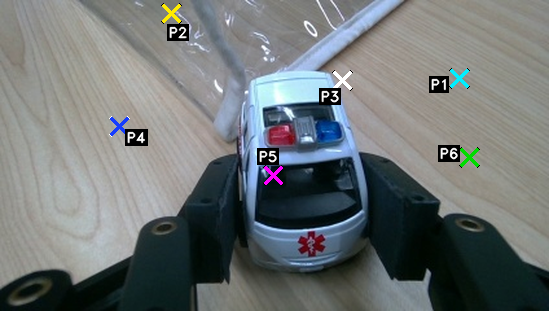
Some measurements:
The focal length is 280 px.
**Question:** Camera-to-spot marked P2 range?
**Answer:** ~179 mm

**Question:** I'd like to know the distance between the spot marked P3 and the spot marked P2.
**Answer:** ~118 mm

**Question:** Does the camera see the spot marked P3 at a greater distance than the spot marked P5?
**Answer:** yes

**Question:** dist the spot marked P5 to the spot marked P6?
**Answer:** ~94 mm

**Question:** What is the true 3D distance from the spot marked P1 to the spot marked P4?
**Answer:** ~171 mm

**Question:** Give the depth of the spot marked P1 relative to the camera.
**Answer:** ~144 mm

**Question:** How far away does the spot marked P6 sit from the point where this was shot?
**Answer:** ~120 mm

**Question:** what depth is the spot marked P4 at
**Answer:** ~132 mm

